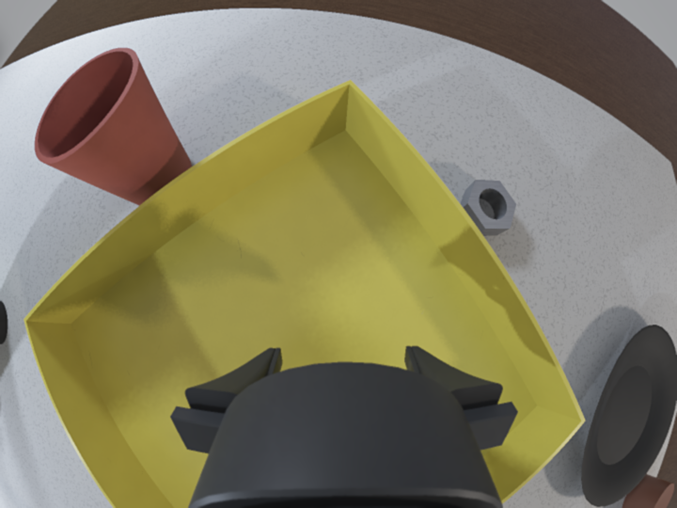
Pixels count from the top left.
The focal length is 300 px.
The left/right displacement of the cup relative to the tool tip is 0.098 m left.
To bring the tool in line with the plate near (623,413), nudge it right.
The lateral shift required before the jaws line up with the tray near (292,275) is 0.028 m left.
